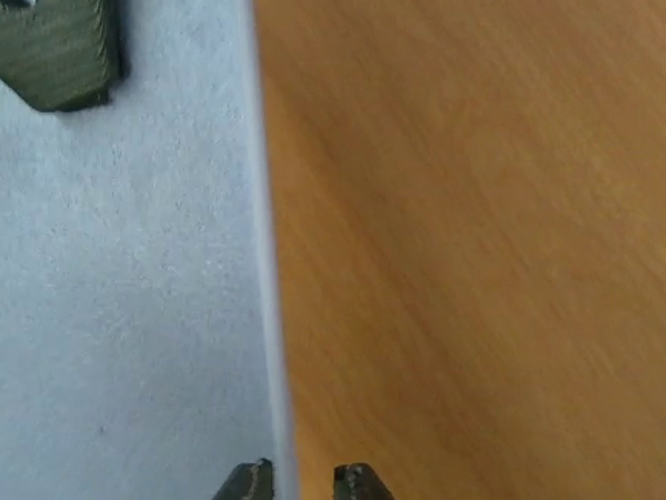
**the depth at the surface at (142, 382)? Reply in plain English.**
That's 10.8 cm.

**If I drew a straight line from the surface at (374, 339) to the surface at (226, 266), how long would it be? Reply in plain English.**
Estimated: 18.0 cm.

**Range to the surface at (154, 434)? Reply in plain English.**
11.0 cm, roughly.

**Estimate the real-world distance between the surface at (142, 382) and the surface at (463, 265). Reply in plain English.**
21.2 cm

**Depth to the surface at (226, 266), please. Reply in plain English.**
Approximately 10.4 cm.

